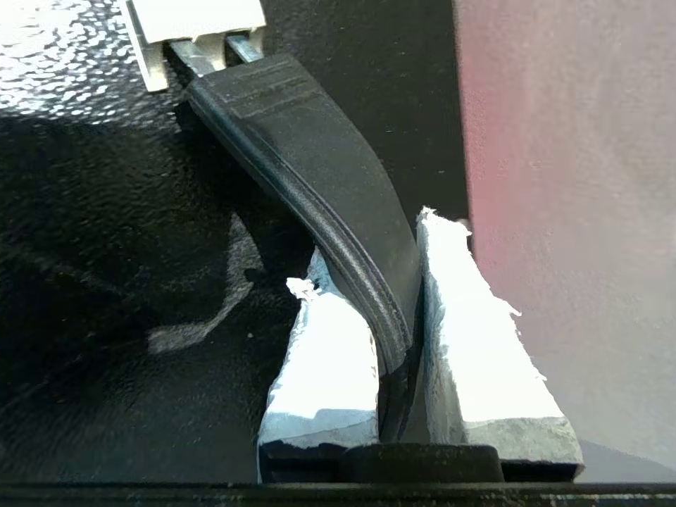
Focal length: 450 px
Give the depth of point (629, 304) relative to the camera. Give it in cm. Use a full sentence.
Point (629, 304) sits 29.4 centimetres from the camera.
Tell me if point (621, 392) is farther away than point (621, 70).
Yes
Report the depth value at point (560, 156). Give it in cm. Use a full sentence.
The camera sees point (560, 156) at a depth of 29.2 centimetres.
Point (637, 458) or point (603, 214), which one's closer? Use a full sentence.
Comparing point (603, 214) with point (637, 458), the nearer to the camera is point (603, 214).
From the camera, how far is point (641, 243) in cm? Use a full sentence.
The camera depth at point (641, 243) is 27.0 centimetres.
